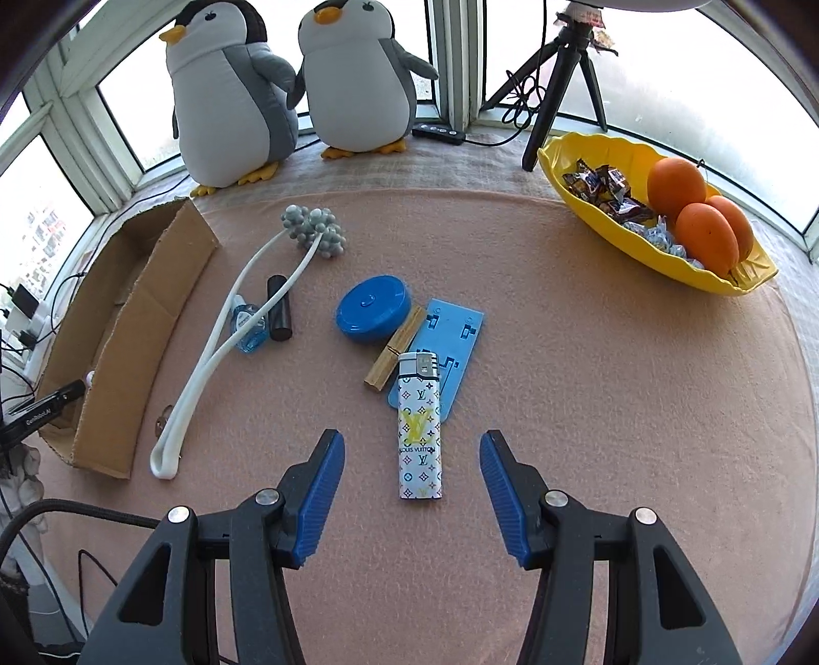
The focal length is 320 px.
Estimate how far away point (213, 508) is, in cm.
16.2
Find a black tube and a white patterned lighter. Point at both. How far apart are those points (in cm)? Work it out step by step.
Black tube: at (280, 322), depth ~ 20.3 cm
White patterned lighter: at (419, 384), depth ~ 17.3 cm
Gap across the image ~ 10.2 cm
Depth gap = 20.3 - 17.3 = 3.0 cm
Total distance = sqrt(gap across the image**2 + depth gap**2) = sqrt(10.2**2 + 3.0**2) = 10.6 cm
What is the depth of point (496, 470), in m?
0.093
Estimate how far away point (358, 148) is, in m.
0.308
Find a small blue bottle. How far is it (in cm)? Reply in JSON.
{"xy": [243, 310], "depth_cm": 21.0}
